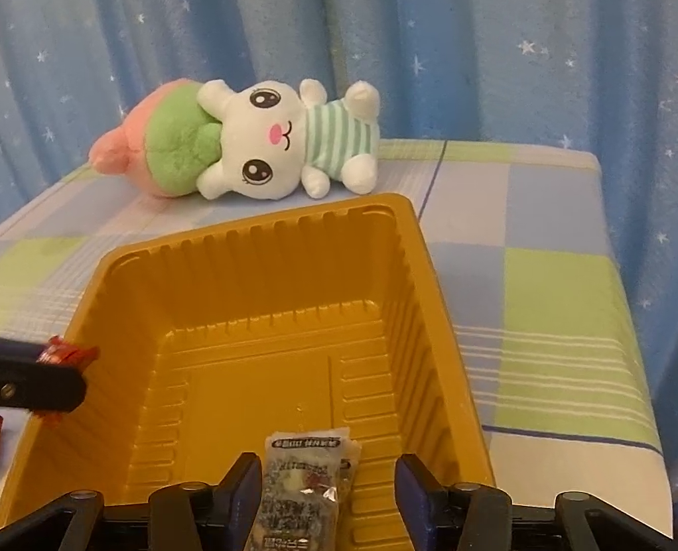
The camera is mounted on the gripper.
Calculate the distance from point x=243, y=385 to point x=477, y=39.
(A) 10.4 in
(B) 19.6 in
(B) 19.6 in
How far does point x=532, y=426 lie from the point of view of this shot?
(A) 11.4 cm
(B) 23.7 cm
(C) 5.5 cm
(B) 23.7 cm
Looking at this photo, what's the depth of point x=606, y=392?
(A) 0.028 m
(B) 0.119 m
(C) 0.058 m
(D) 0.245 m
(D) 0.245 m
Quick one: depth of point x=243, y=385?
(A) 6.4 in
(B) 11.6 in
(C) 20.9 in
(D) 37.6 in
(B) 11.6 in
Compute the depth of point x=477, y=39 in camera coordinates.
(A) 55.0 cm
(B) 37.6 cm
(A) 55.0 cm
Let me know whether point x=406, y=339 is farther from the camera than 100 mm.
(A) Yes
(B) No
(A) Yes
